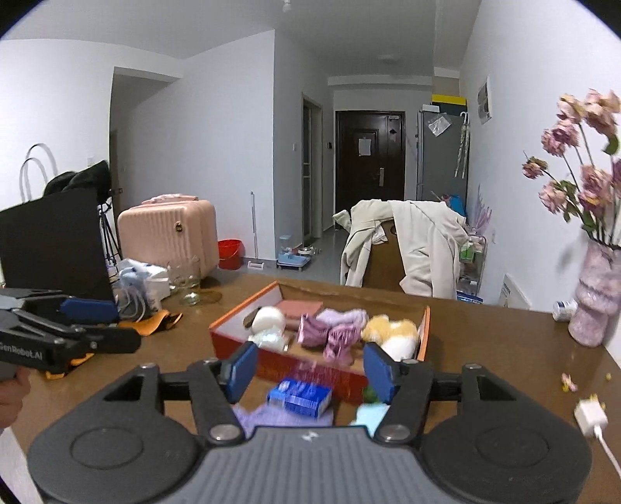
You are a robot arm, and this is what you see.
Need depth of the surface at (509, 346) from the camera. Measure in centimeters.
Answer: It's about 48.2 centimeters away.
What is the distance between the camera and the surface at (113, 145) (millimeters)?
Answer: Its depth is about 3359 millimeters.
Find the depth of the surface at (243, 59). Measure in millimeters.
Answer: Around 2395 millimeters.
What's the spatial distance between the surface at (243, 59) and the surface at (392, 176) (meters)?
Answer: Approximately 2.966 meters.
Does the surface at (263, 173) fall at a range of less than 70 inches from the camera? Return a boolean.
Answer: False
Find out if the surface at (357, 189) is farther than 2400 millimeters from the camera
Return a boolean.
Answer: True
